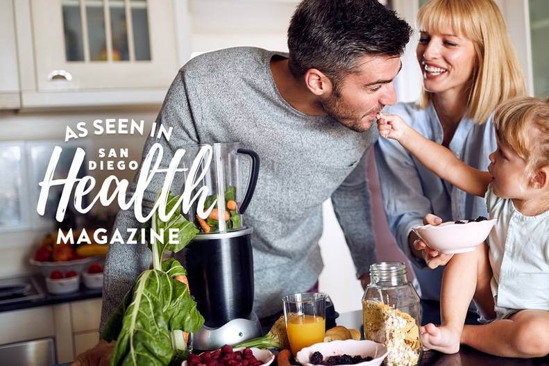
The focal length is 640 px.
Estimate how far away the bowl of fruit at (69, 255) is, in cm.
267.0
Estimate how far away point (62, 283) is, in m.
2.436
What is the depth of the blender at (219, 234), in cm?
121.7
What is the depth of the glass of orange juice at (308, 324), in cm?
112.0
